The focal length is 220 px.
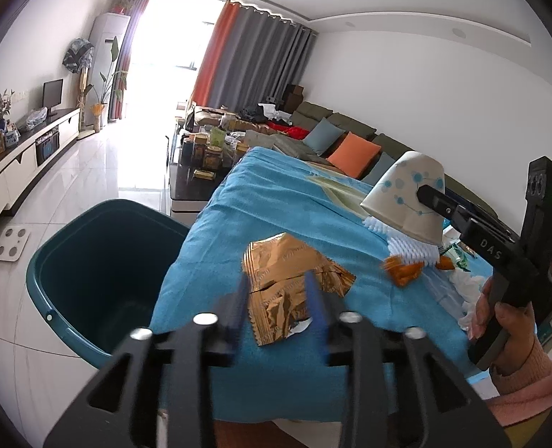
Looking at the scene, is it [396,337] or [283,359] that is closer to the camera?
[396,337]

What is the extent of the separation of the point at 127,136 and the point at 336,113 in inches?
95.48

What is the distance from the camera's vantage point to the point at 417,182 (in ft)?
0.60

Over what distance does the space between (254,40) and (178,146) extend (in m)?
2.55

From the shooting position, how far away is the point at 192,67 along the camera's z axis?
2.52 metres

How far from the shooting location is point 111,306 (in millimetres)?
213

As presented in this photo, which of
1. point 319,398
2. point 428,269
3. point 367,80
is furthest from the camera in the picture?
point 367,80

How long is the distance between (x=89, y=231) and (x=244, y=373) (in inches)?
9.04

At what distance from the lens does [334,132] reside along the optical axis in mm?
1946

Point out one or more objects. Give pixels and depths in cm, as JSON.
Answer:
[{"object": "foil wrapper", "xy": [294, 286], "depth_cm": 11.3}, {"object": "bin", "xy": [98, 268], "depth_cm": 19.8}, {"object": "blue cloth", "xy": [276, 211], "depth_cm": 23.0}]

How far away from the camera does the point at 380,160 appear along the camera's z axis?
155.3 cm

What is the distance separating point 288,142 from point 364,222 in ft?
6.13

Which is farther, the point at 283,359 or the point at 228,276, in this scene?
the point at 228,276

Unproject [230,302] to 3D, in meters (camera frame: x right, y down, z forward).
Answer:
(-0.019, 0.032, 0.085)

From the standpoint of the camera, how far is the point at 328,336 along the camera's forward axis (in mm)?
68

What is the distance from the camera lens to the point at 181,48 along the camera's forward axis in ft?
7.29

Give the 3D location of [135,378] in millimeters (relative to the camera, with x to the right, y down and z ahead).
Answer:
(-41, 45, 41)

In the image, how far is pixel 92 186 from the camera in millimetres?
1108
